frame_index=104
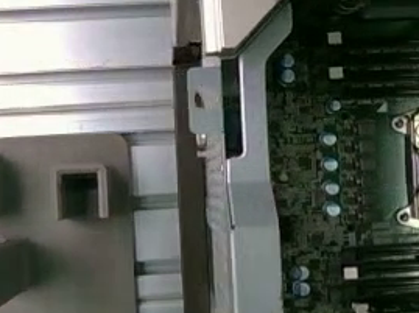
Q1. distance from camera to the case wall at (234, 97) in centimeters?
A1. 23.1 cm

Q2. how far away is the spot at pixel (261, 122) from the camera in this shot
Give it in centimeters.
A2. 23.0 cm

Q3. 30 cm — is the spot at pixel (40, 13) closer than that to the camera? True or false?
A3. false

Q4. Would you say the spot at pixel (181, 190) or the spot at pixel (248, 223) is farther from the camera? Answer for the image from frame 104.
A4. the spot at pixel (181, 190)

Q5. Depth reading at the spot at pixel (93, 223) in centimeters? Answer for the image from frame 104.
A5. 37.1 cm

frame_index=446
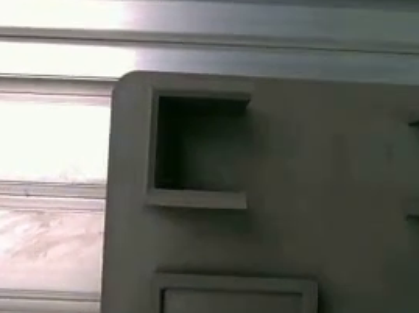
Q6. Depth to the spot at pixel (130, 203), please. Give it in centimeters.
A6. 22.3 cm

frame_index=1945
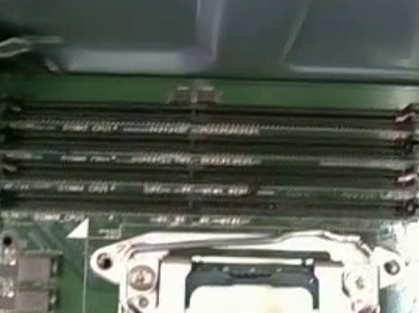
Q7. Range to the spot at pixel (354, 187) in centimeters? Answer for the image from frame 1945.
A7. 20.9 cm

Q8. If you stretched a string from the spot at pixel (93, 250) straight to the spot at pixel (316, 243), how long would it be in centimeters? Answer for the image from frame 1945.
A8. 7.4 cm

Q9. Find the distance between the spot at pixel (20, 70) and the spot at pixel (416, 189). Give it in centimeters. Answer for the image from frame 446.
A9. 15.2 cm

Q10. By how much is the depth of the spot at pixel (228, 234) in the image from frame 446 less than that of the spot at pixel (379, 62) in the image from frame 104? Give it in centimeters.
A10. 14.9 cm

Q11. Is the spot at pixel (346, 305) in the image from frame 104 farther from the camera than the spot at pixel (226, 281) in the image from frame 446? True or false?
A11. true

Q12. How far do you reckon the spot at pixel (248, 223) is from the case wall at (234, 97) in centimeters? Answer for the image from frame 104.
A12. 4.8 cm

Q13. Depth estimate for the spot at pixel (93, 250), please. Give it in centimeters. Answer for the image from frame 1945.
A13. 20.4 cm

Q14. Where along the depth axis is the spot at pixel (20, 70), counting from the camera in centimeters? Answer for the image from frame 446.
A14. 23.1 cm

